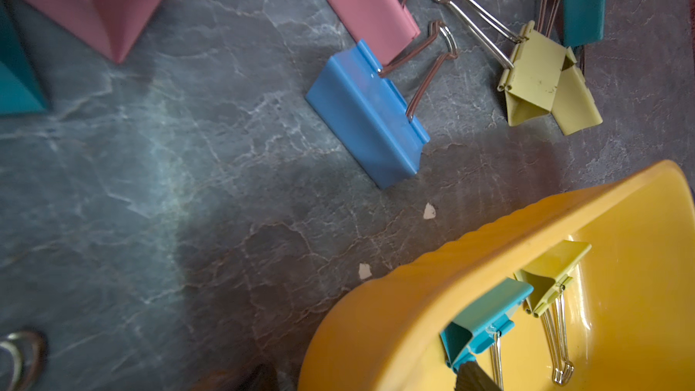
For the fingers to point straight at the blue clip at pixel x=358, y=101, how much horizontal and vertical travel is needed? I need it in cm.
0.3 centimeters left and 8.4 centimeters up

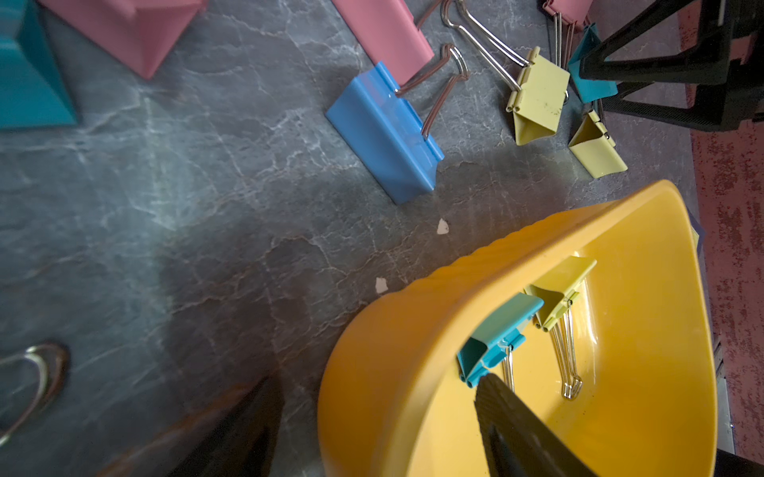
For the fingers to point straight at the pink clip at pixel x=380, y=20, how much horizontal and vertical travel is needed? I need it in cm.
0.1 centimeters right and 11.4 centimeters up

